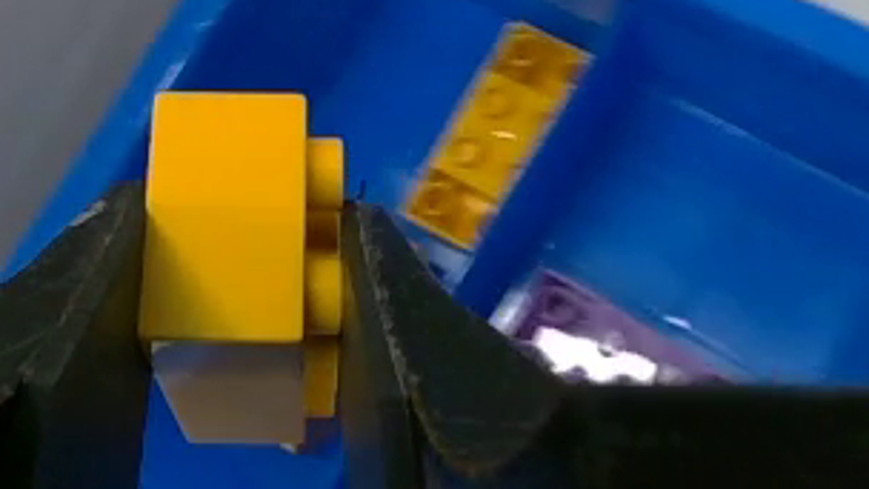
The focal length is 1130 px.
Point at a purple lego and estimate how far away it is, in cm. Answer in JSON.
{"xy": [581, 333], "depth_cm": 28.6}
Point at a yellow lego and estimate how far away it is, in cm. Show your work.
Position in the image: (515, 95)
Edge pixels: (434, 229), (551, 39)
Apparent span = sqrt((551 - 434)**2 + (229 - 39)**2) = 223 px
Real span ~ 6.2 cm
Depth = focal length * real span / apparent span = 1130 * 6.2 / 223 = 31.4 cm
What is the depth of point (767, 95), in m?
0.27
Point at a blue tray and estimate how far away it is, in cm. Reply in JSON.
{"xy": [827, 204], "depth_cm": 29.1}
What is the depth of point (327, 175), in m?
0.14
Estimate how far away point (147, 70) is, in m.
0.28
